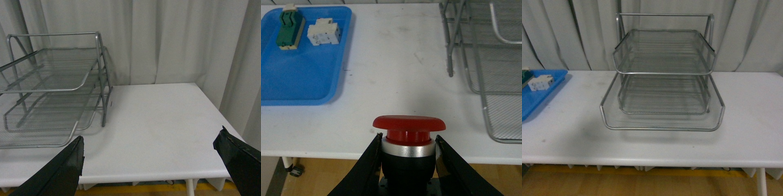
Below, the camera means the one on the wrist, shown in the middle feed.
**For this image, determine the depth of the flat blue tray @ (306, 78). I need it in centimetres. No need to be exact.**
~42cm

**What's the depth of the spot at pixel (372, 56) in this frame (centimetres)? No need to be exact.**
~44cm

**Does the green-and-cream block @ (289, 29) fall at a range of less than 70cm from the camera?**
yes

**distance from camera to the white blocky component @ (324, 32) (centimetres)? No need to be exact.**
~44cm

